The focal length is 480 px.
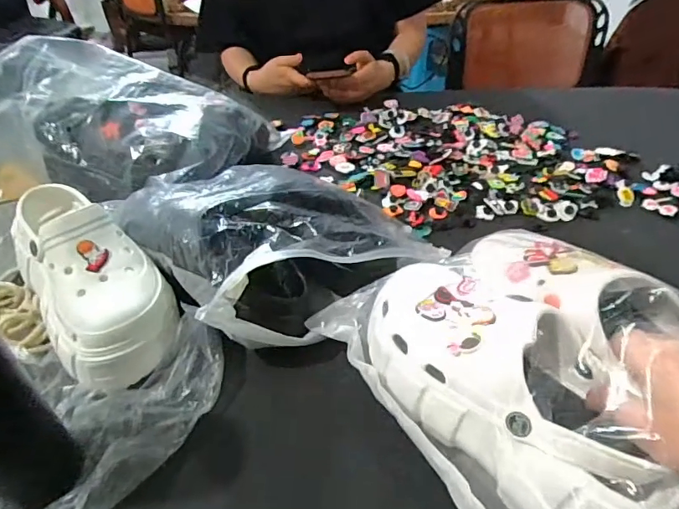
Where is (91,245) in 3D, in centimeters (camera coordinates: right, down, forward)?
(-22.6, -0.8, 42.5)

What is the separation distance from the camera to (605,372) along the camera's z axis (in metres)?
0.305

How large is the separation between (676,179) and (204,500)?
70.7 cm

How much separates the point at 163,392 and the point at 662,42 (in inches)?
74.59

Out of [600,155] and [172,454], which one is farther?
[600,155]

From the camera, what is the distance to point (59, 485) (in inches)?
14.91

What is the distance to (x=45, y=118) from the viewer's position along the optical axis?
639mm

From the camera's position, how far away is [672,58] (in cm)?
162.9

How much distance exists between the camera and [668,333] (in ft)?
1.032

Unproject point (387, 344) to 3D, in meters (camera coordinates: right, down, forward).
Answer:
(0.038, 0.073, 0.392)

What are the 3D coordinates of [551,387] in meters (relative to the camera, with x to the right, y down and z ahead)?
(0.132, 0.083, 0.307)

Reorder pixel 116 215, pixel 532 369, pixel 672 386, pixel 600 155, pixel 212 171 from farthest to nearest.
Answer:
pixel 600 155 > pixel 212 171 > pixel 116 215 > pixel 532 369 > pixel 672 386

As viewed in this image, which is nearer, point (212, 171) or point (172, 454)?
point (172, 454)

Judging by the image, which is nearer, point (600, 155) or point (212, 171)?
point (212, 171)

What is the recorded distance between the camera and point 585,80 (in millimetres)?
1721

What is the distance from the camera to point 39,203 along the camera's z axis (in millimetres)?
492

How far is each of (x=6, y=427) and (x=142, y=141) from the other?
14.39 inches

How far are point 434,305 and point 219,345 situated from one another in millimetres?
196

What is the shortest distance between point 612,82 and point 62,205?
1.801 m

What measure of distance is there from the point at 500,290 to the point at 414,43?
31.28 inches

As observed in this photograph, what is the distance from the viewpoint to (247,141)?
2.203ft

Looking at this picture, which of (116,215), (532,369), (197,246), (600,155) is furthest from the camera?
(600,155)

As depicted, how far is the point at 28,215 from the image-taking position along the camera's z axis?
18.68 inches
